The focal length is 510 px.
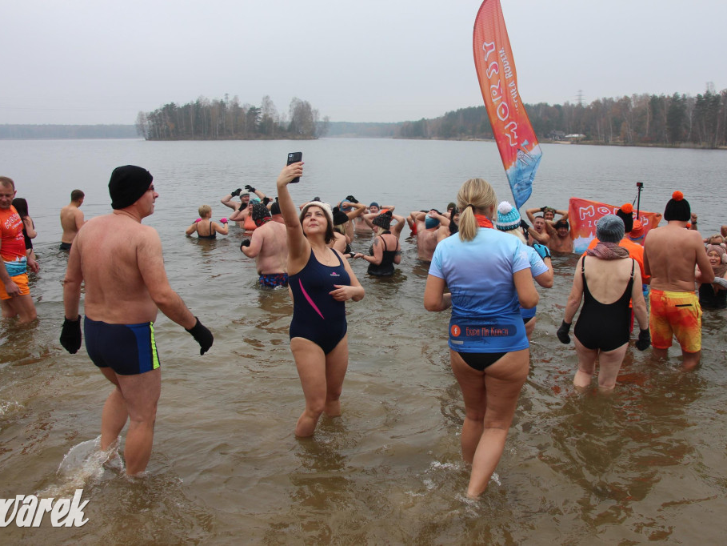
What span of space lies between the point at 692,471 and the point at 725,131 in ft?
311

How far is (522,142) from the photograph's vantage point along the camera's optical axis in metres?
7.04

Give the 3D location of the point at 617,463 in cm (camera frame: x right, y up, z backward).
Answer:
(196, -147, -390)

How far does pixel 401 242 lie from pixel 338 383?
10.6 meters

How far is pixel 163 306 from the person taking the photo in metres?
2.96

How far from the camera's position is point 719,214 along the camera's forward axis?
67.8 ft

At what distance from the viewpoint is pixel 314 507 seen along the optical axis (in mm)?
3385

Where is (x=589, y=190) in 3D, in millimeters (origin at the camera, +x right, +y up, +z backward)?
(13342, 4875, -29809)

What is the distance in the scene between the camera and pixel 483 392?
316 centimetres

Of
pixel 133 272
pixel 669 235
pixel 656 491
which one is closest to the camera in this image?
pixel 133 272

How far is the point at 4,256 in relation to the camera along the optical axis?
6324 mm

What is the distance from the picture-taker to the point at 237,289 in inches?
363

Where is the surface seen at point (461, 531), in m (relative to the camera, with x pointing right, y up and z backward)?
(0.61, -1.59, -3.12)

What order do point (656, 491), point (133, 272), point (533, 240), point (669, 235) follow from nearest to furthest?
1. point (133, 272)
2. point (656, 491)
3. point (669, 235)
4. point (533, 240)

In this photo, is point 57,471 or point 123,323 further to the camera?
point 57,471

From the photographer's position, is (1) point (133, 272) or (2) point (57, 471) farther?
(2) point (57, 471)

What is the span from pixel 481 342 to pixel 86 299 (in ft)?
7.49

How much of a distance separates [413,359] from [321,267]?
277 centimetres

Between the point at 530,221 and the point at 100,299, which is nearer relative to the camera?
the point at 100,299

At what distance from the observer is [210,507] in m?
3.37

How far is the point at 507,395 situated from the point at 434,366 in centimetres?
285

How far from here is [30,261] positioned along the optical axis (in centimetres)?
801

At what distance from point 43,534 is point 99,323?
1318mm
